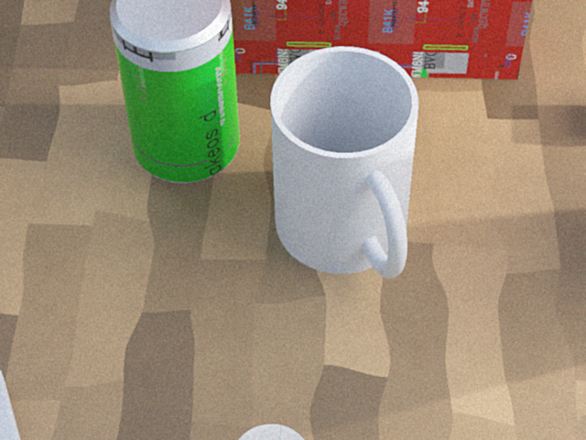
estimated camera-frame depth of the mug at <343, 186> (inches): 27.2
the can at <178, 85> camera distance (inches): 28.4
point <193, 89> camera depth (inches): 28.6
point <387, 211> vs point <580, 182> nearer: point <387, 211>
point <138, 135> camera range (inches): 30.4
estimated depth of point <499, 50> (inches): 32.4
